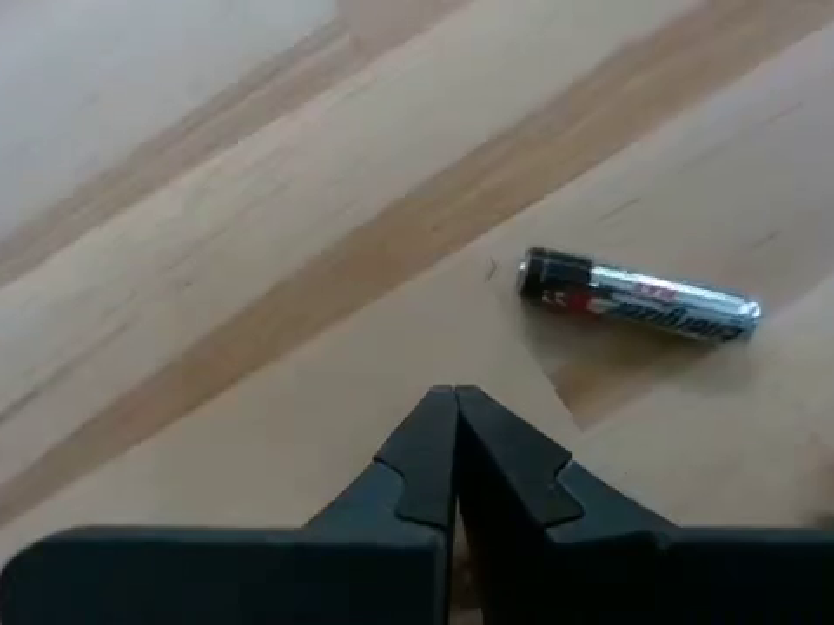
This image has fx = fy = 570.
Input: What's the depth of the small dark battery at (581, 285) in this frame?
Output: The depth is 10.3 centimetres.
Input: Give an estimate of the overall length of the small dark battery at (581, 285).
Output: I'd guess 4.4 centimetres.
